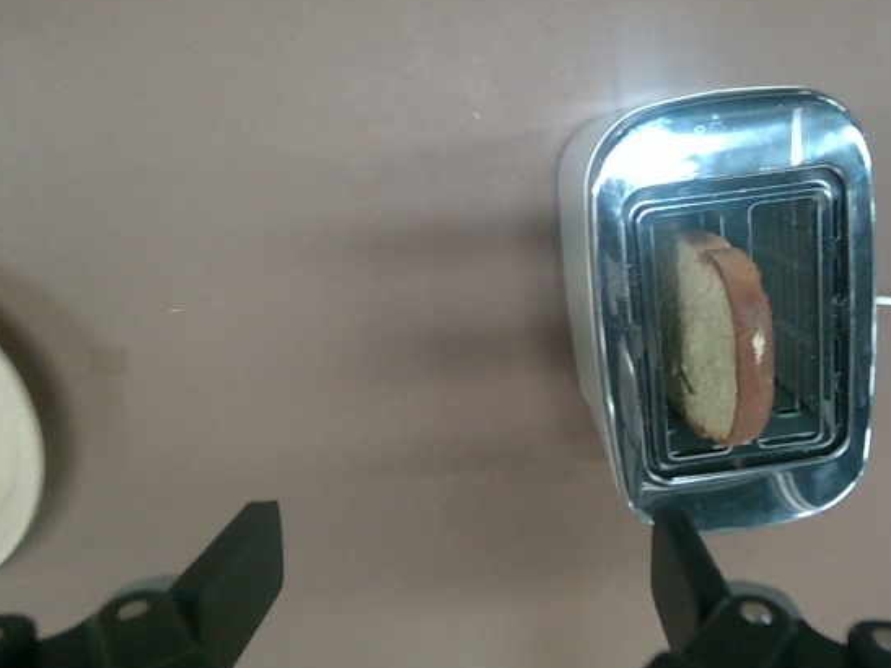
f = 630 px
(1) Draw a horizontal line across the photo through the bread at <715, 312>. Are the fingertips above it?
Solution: no
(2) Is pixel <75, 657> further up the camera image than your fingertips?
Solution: no
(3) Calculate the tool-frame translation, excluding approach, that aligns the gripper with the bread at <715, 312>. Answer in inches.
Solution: right 4.3 in, then up 1.3 in
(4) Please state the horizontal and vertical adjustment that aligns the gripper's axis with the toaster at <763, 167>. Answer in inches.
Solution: right 5.5 in, then up 4.1 in
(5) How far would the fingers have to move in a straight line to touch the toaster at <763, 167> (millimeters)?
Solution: 244 mm
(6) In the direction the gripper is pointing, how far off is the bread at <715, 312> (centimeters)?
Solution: 14.6 cm
